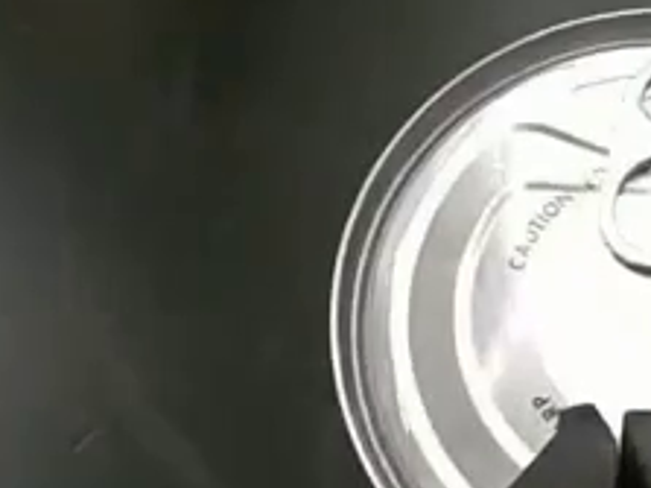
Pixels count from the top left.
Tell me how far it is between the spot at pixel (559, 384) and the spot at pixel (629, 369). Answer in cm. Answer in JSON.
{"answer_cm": 1.0}
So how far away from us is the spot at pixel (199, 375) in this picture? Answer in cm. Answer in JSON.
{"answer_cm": 14.8}
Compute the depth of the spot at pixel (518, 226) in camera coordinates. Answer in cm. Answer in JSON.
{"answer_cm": 13.8}
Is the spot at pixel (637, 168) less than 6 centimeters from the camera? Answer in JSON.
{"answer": false}
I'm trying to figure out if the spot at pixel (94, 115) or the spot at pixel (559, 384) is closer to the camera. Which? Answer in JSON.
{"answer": "spot at pixel (559, 384)"}
